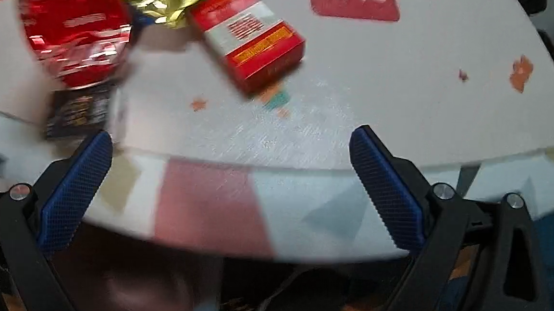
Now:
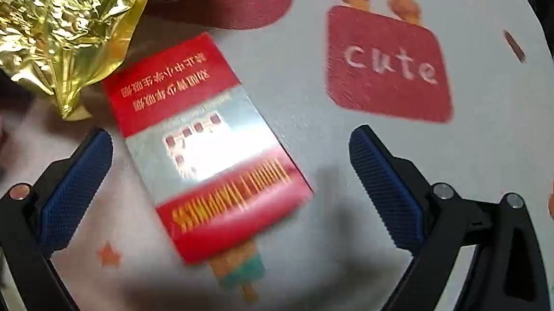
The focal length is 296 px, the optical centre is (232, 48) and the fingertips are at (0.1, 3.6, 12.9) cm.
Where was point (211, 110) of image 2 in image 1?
[249, 12]
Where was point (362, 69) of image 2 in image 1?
out of view
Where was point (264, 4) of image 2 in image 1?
out of view
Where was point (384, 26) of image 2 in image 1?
out of view
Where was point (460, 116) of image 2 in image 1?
[405, 18]
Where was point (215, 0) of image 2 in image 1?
out of view
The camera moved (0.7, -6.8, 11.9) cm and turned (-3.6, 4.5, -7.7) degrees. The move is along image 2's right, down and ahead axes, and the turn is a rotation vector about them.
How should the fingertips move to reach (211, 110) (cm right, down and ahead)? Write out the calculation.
Match in image 1: (249, 12)
Lens distortion: small
Without the rotation = (249, 12) rotated by (3.6, -4.5, 7.7) degrees = (232, -6)
Parallax in y = -6 - 110 = -116 px
Pixels from centre = -6 - 48 = -54 px
Depth = (focal length · move down - pixels from centre · move ahead) / parallax = (296 · (-6.8) - (-54) · 11.9) / (-116) = (-2012.8 - (-642.6)) / (-116) = -1370.2 / (-116) = 11.8 cm
Right of the camera = (x - centre x) · depth / focal length = (211 - 232) · 11.8 / 296 = -0.8 cm
Down from the camera = (y - centre y) · depth / focal length = (110 - 48) · 11.8 / 296 = 2.5 cm
From the fingertips = (right, down, depth) - fingertips = (-0.8, 2.5, 11.8) - (0.1, 3.6, 12.9) = (-0.9, -1.1, -1.1) cm
If I closed now, would that point be between the fingertips? maybe
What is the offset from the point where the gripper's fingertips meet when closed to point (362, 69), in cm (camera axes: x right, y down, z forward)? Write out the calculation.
Match in image 1: out of view, so can't triangulate
Depth by eye ≈ 16.3 cm
Right of the camera ≈ 7.7 cm
Down from the camera ≈ 1.3 cm
From the fingertips = (right, down, depth) - fingertips = (7.7, 1.3, 16.3) - (0.1, 3.6, 12.9) = (7.6, -2.3, 3.4) cm
If I closed now, would that point be between the fingertips? no
